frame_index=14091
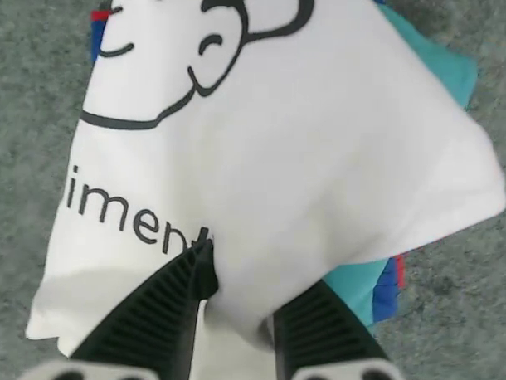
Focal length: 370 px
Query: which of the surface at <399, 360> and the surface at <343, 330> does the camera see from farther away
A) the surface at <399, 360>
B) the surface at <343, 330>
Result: A) the surface at <399, 360>
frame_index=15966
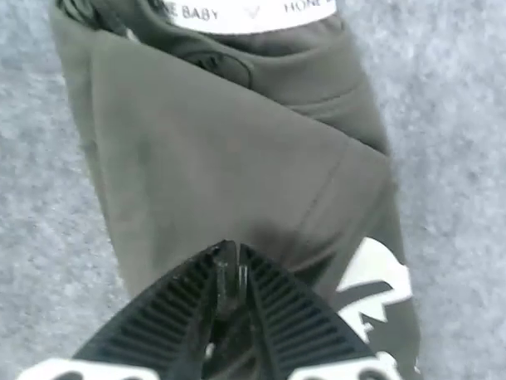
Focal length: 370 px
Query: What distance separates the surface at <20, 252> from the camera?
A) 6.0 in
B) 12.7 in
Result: A) 6.0 in
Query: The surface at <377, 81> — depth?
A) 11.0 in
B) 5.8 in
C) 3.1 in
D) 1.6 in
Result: B) 5.8 in
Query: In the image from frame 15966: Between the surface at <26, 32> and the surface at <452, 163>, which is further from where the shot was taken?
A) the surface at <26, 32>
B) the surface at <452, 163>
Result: B) the surface at <452, 163>
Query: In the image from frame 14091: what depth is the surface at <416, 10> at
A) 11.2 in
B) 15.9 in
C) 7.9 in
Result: C) 7.9 in
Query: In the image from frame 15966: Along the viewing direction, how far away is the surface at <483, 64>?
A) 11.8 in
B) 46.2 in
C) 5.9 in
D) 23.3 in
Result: C) 5.9 in
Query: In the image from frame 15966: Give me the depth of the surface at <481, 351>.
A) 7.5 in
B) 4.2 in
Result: A) 7.5 in
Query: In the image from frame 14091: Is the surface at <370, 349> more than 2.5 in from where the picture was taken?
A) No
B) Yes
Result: B) Yes
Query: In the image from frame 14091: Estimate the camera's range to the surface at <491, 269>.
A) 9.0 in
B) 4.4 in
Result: A) 9.0 in
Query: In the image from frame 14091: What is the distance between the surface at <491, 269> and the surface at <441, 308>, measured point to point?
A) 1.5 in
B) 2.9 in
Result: A) 1.5 in
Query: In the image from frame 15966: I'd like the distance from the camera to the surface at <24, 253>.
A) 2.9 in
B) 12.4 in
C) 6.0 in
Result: C) 6.0 in
